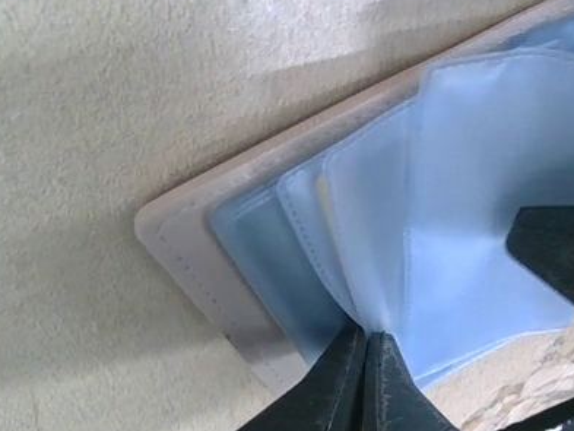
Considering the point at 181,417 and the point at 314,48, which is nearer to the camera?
the point at 314,48

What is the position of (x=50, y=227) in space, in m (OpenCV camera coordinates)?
(-0.040, 0.002, 0.117)

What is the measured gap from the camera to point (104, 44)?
0.328 ft

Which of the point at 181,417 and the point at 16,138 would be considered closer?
the point at 16,138

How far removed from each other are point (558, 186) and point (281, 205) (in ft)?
0.197

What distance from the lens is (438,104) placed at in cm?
11.8

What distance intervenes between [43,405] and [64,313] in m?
0.028

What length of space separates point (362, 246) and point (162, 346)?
0.050 m

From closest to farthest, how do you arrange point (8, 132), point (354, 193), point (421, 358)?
point (8, 132) → point (354, 193) → point (421, 358)

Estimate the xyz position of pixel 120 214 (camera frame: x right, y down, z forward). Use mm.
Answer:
(-29, 0, 119)

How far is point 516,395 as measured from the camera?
21.7 centimetres

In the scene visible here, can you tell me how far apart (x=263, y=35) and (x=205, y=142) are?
2.2 cm

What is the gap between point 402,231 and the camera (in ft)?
0.435

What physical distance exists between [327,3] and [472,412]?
16.4 cm

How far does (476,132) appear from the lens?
121mm

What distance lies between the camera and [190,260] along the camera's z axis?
0.129 m

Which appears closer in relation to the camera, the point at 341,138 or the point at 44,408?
the point at 341,138

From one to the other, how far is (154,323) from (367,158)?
0.189 feet

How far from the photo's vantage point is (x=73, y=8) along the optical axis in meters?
0.096

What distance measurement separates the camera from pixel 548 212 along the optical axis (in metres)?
0.123

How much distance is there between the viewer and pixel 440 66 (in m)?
0.115

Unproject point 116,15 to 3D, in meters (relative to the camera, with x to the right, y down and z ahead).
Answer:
(-0.024, -0.029, 0.098)

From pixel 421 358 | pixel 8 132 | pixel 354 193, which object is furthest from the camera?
pixel 421 358
